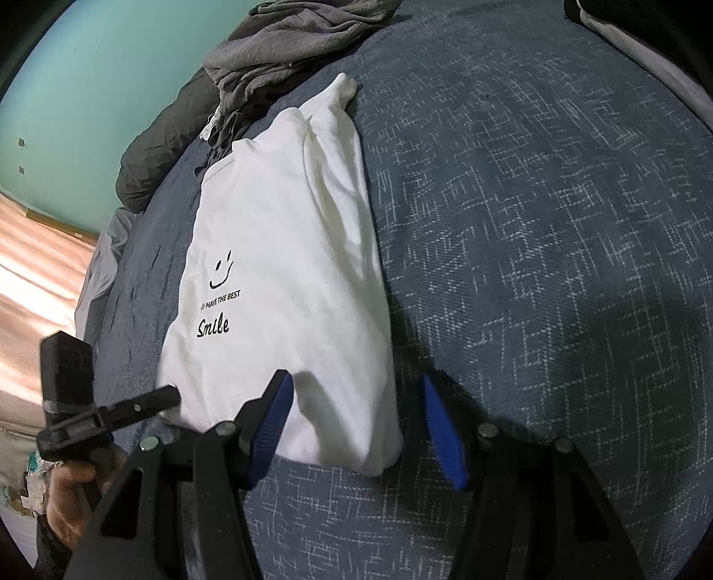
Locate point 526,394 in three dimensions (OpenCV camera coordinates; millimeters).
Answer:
(56, 29, 74)

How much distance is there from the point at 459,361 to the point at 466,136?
0.382ft

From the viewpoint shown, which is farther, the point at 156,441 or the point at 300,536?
the point at 300,536

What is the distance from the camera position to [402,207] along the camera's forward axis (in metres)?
0.132

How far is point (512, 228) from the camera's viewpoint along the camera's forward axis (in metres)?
0.094

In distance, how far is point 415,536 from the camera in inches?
2.94

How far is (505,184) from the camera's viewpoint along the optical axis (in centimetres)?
10.0

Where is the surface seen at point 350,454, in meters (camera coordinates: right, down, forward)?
(-0.002, 0.055, 0.090)

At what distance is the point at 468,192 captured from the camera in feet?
0.364

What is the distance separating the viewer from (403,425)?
0.099 metres

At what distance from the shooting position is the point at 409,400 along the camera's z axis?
10.1 cm

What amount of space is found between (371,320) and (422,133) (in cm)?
11.9

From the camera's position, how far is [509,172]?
100 millimetres

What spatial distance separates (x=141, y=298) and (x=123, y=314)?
0.681ft

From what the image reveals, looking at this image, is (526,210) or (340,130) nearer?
(526,210)

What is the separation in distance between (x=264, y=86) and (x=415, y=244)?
402 mm

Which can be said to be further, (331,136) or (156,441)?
(331,136)
